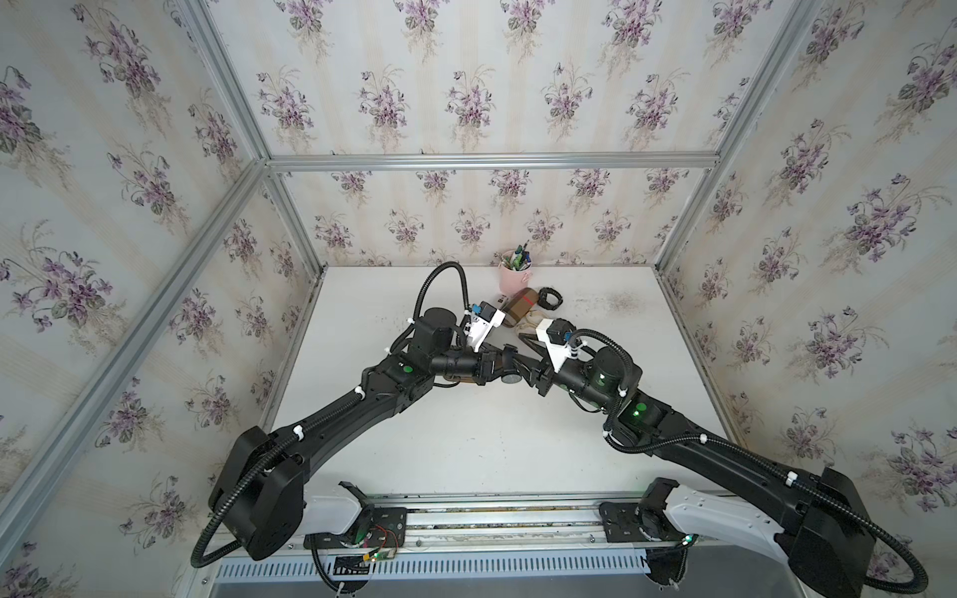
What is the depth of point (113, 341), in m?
0.573
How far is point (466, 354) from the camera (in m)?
0.662
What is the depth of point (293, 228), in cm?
108.5
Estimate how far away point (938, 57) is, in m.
0.543
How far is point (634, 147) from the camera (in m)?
0.967
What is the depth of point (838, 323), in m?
0.687
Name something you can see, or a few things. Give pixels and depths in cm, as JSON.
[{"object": "pens in bucket", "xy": [520, 259], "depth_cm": 107.2}]
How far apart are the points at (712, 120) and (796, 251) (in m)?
0.382
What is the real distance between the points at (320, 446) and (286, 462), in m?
0.044
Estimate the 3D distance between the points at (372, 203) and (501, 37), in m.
0.544
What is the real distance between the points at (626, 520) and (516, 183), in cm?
86.5
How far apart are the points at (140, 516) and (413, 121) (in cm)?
95.4
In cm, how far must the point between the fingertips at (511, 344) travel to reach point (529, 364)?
7.4
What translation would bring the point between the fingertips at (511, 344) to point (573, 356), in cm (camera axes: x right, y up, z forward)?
9.5, -1.0, -8.9
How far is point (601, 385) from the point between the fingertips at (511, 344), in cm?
19.0
